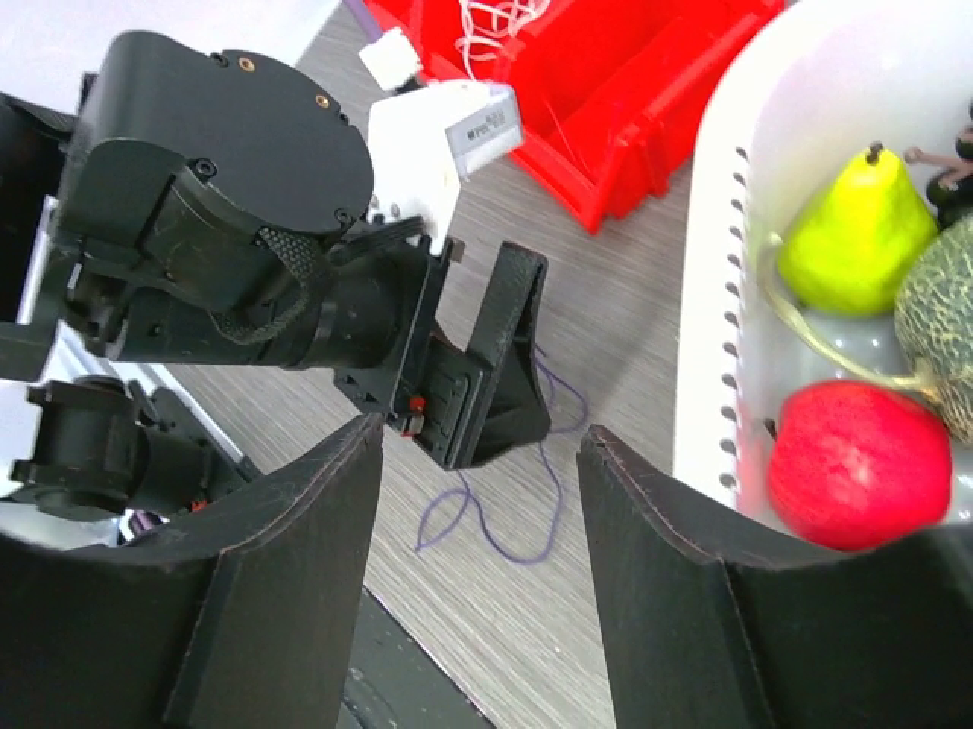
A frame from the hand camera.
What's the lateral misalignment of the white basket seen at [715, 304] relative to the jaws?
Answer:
Right: 8.3 centimeters.
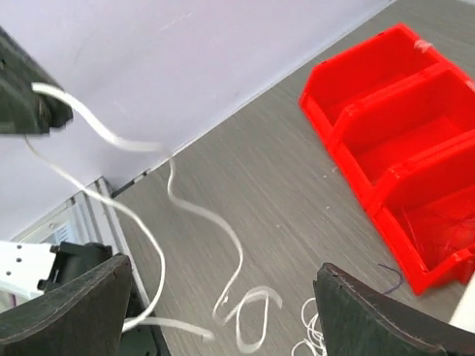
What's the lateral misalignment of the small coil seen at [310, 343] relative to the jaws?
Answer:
Right: 9.7 centimeters.
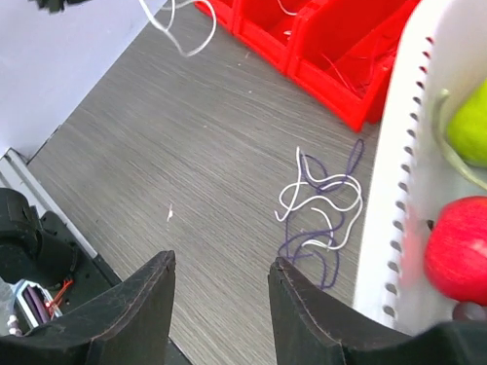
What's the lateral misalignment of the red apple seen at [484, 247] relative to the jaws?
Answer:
Right: 16.9 centimeters.
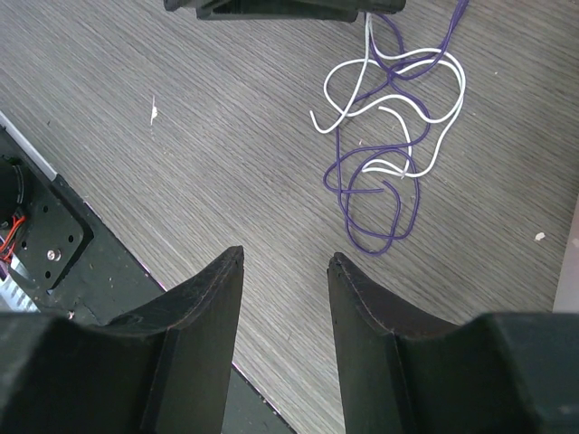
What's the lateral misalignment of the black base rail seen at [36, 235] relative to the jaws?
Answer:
Left: 22.1 centimeters.
